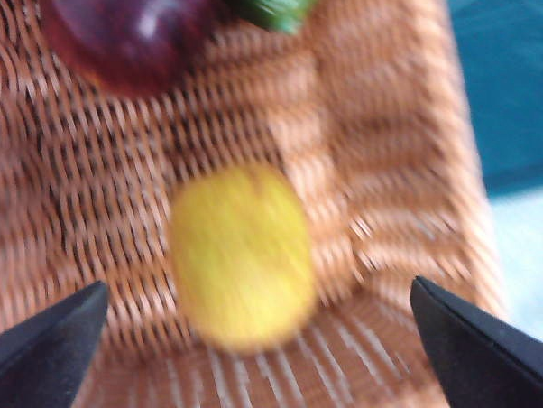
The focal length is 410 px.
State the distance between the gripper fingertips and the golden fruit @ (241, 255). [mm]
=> 23 millimeters
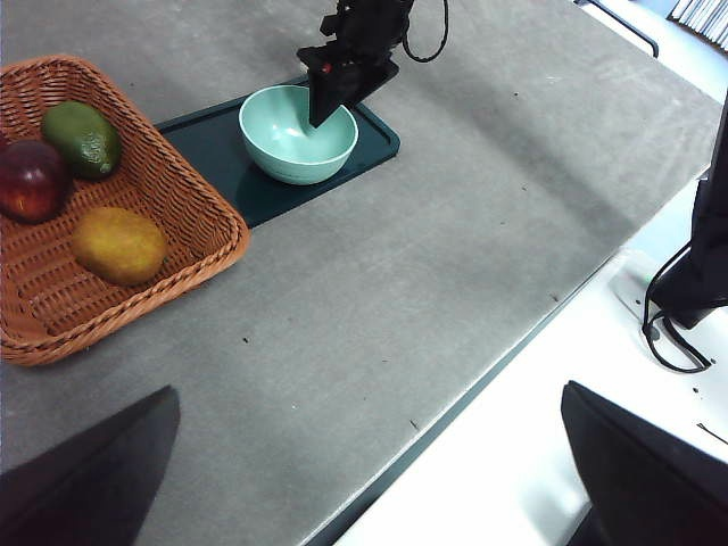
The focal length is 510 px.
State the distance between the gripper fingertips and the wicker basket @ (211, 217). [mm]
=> 353 millimeters
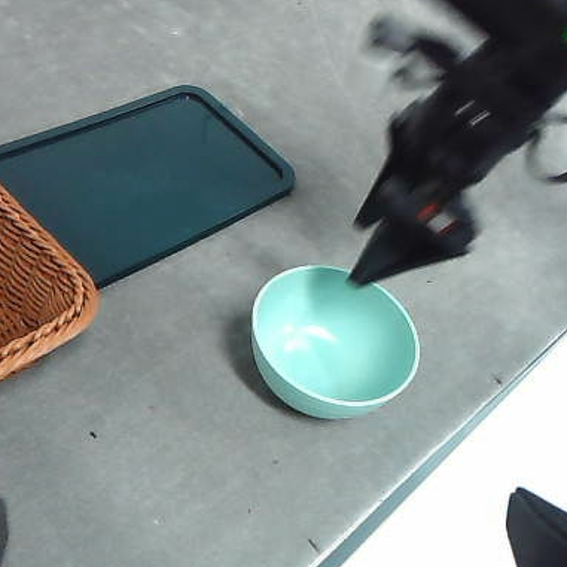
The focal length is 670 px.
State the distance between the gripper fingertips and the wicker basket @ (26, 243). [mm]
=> 369 millimeters
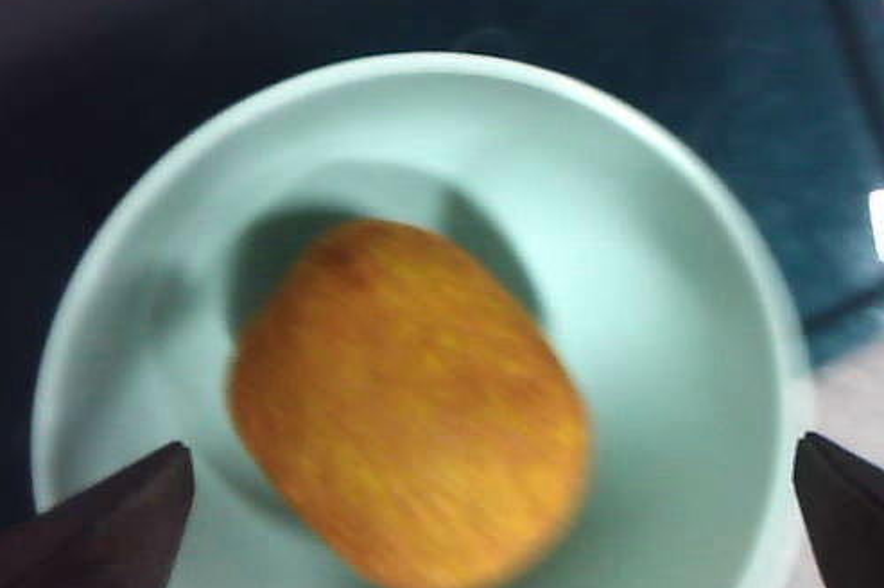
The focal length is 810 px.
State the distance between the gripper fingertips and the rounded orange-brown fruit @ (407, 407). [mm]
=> 24 millimeters
